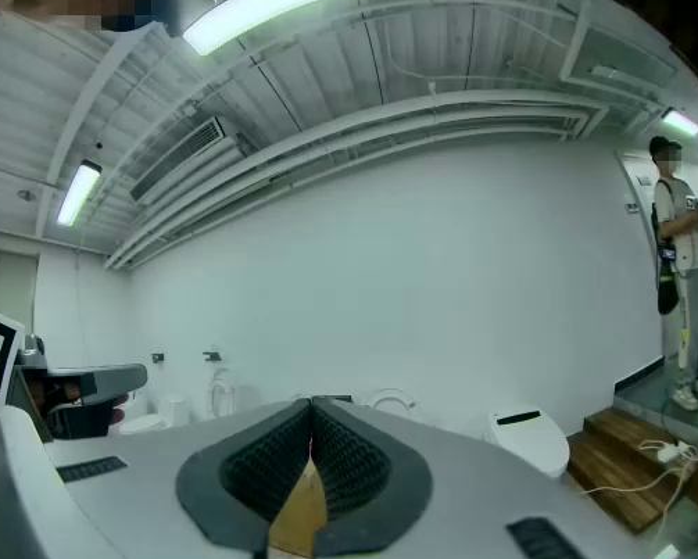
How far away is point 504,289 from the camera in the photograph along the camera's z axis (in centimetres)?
134.9

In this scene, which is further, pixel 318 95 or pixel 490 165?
pixel 490 165

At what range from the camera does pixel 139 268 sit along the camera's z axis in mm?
2327

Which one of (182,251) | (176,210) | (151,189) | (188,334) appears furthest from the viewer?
(182,251)

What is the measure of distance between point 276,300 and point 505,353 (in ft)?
5.872

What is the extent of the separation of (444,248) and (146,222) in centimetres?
297.3

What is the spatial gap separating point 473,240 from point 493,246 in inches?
5.96

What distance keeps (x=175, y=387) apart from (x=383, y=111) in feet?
11.014

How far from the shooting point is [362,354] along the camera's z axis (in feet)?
4.817

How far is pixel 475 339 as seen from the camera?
1.334 metres

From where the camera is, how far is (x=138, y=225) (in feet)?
5.806

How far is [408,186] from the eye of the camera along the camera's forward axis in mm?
1624

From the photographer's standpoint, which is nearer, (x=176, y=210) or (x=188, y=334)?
(x=176, y=210)

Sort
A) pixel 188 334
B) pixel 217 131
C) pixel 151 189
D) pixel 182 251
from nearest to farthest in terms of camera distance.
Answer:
pixel 217 131 → pixel 151 189 → pixel 188 334 → pixel 182 251

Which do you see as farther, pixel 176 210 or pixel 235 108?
pixel 176 210

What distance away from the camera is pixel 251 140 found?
1535mm

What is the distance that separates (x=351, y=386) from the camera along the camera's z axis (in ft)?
4.716

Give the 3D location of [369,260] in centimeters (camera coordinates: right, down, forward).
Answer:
(15.8, -14.6, 158.6)

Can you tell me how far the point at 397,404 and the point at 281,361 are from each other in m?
0.963

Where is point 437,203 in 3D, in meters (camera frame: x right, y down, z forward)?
(0.694, -0.586, 1.551)

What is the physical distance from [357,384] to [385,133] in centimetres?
184.9

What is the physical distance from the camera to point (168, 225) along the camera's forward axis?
1.739 metres

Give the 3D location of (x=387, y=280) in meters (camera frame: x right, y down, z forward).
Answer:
(0.284, 0.009, 1.530)
